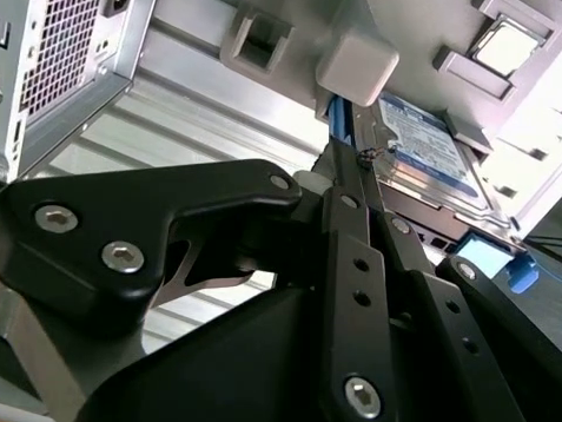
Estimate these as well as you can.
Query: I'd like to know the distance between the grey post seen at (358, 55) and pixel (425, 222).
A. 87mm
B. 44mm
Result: A
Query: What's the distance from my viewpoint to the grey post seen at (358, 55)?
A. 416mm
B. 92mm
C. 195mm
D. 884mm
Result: C
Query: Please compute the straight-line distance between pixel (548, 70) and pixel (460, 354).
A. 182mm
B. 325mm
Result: B
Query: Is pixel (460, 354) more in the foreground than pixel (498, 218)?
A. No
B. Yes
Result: B
